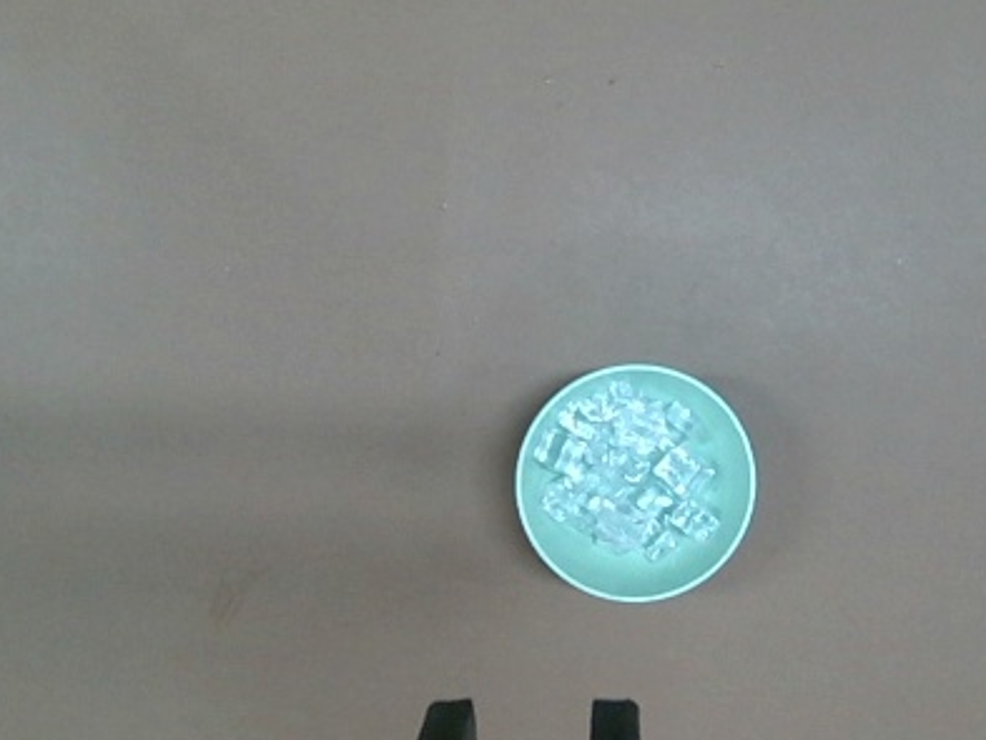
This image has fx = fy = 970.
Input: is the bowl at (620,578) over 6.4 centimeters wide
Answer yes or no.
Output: Yes.
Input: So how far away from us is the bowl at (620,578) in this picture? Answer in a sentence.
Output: Seen from the camera, the bowl at (620,578) lies at a depth of 22.6 inches.
